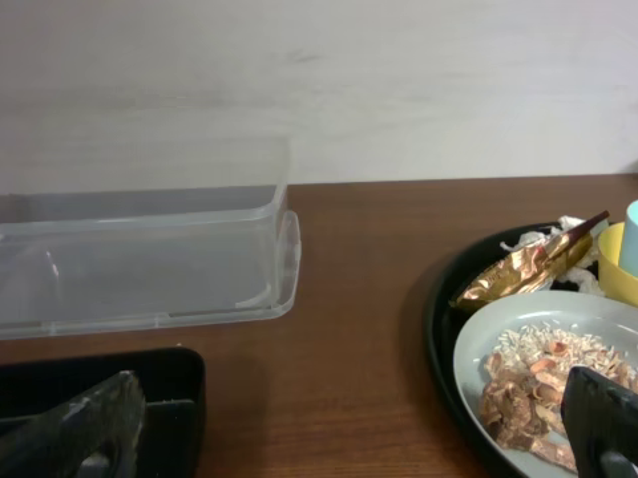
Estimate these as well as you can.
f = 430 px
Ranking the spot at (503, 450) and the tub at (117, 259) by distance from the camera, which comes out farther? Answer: tub at (117, 259)
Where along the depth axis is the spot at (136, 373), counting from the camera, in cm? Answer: 30.1
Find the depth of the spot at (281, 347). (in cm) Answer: 35.2
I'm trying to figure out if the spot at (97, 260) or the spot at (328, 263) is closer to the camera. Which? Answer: spot at (97, 260)
